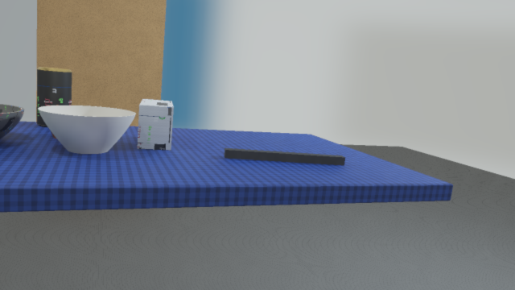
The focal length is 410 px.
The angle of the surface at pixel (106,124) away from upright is 26°.
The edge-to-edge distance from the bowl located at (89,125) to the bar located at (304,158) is 16 centimetres.
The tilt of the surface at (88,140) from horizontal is 54°.
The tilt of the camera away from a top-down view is 80°.
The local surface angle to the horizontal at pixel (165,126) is 90°.
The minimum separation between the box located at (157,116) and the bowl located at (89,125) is 1 centimetre.
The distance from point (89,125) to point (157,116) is 14 centimetres.
